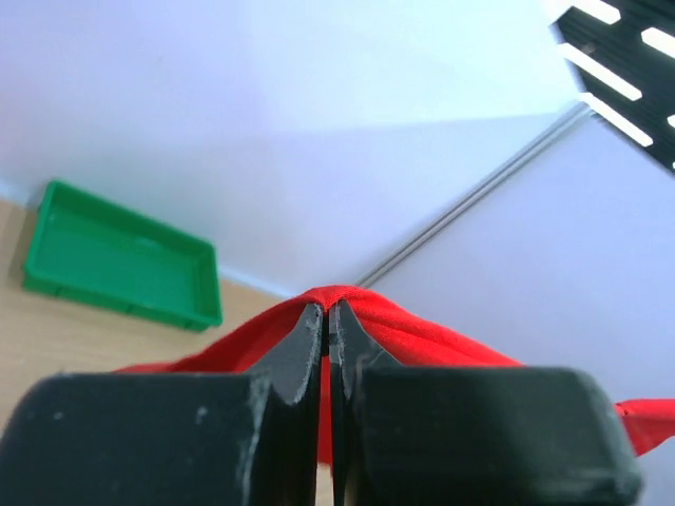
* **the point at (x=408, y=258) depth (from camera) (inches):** 49.3
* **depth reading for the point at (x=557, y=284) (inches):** 38.0
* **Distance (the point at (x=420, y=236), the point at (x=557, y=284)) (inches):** 15.6
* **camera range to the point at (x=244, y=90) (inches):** 30.5
